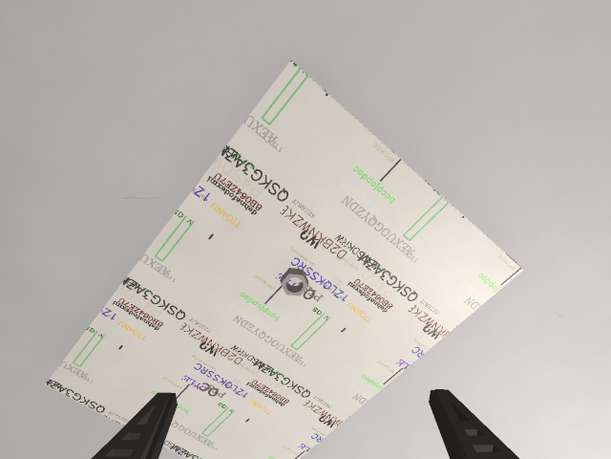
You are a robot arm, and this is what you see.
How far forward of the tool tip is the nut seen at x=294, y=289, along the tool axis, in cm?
3.0 cm.

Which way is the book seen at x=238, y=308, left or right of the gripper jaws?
Left.

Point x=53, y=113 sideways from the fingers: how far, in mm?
93 mm to the left.

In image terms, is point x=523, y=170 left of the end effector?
No.

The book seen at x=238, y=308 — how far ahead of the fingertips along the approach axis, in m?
0.032 m.

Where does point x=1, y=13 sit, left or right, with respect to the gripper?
Left.

